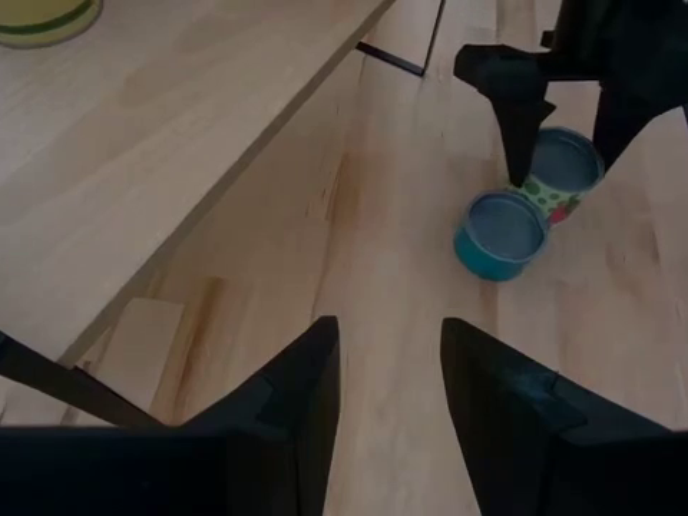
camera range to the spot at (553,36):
30.1 centimetres
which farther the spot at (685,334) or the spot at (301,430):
the spot at (685,334)
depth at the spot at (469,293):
35.2 centimetres
